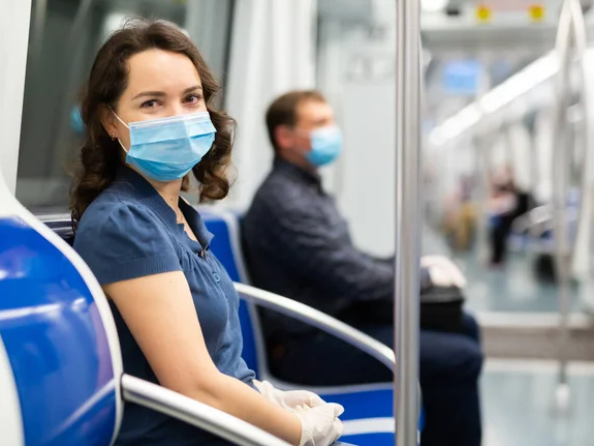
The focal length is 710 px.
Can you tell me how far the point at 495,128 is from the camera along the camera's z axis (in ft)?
40.9

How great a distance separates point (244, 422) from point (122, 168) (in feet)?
1.62

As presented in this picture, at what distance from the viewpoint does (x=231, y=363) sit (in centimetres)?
126

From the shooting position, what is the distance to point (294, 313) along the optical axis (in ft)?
5.70

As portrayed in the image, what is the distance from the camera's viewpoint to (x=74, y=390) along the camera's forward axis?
1.00 meters

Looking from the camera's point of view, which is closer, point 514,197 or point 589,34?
point 589,34

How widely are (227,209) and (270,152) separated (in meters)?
1.55

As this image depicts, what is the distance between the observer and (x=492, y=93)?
9.43m

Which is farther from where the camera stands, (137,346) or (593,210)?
(593,210)

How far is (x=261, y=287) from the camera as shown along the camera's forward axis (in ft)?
7.07

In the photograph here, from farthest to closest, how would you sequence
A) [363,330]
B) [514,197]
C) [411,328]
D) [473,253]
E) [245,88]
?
[473,253] → [514,197] → [245,88] → [363,330] → [411,328]

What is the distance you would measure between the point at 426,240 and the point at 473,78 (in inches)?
224

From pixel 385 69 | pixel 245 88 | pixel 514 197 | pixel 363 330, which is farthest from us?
pixel 514 197

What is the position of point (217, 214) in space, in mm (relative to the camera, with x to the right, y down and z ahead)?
(-236, -25, 2099)

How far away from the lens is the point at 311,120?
248 cm

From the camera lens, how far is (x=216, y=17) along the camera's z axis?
387cm

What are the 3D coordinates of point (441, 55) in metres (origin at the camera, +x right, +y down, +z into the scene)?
(1.21, -1.40, 5.92)

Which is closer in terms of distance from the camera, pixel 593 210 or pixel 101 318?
pixel 101 318

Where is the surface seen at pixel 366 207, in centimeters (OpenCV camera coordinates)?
(45, -10, 464)

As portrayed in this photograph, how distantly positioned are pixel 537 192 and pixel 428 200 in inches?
195

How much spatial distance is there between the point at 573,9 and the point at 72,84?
240 cm

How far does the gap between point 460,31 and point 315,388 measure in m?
4.19

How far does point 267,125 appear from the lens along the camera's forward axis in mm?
2533
